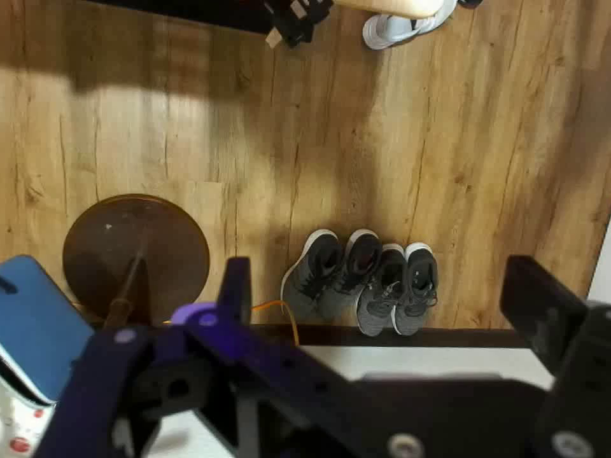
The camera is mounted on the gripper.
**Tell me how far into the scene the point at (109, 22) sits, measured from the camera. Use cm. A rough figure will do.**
~116 centimetres.

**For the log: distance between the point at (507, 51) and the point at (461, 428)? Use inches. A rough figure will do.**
~59 inches.

